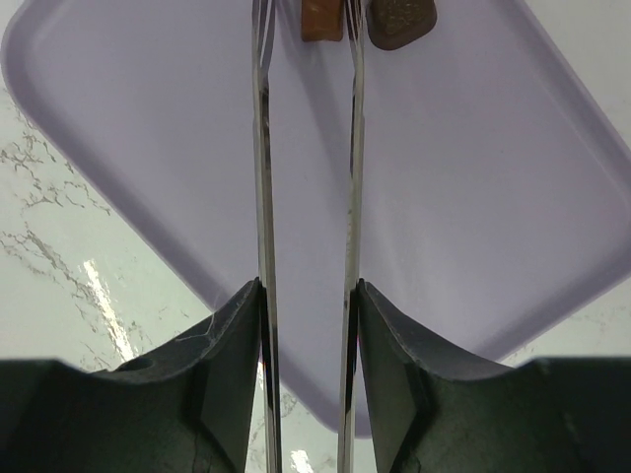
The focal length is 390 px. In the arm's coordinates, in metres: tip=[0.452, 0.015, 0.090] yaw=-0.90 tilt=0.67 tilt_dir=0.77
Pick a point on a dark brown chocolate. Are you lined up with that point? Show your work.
Dark brown chocolate: pixel (397, 22)
Going straight down, the gripper lands at: (319, 249)
Error right in the image ≈ 0.038 m
Error up in the image ≈ 0.112 m
Image right, in the arm's axes = (cos(yaw), sin(yaw)) = (cos(-0.90), sin(-0.90)) = (0.622, -0.783)
Image up, in the arm's axes = (-sin(yaw), cos(yaw)) = (0.783, 0.622)
Move = error right × image right + error up × image up = 0.038 × (0.622, -0.783) + 0.112 × (0.783, 0.622) = (0.111, 0.040) m
Goal = tip + move = (0.452, 0.015) + (0.111, 0.040) = (0.563, 0.055) m
Distance to move = √(0.111² + 0.040²) = 0.118 m
Lined up (within 0.02 m)? 0.118 ≥ 0.02, so no
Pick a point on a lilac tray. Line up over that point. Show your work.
Lilac tray: pixel (498, 184)
Going straight down, the gripper lands at: (319, 249)
Error right in the image ≈ 0.095 m
Error up in the image ≈ 0.037 m
Image right, in the arm's axes = (cos(yaw), sin(yaw)) = (cos(-0.90), sin(-0.90)) = (0.622, -0.783)
Image up, in the arm's axes = (-sin(yaw), cos(yaw)) = (0.783, 0.622)
Move = error right × image right + error up × image up = 0.095 × (0.622, -0.783) + 0.037 × (0.783, 0.622) = (0.088, -0.051) m
Goal = tip + move = (0.452, 0.015) + (0.088, -0.051) = (0.540, -0.036) m
Distance to move = √(0.088² + (-0.051)²) = 0.102 m
Lined up to begin with (within 0.02 m)? 0.102 ≥ 0.02, so no
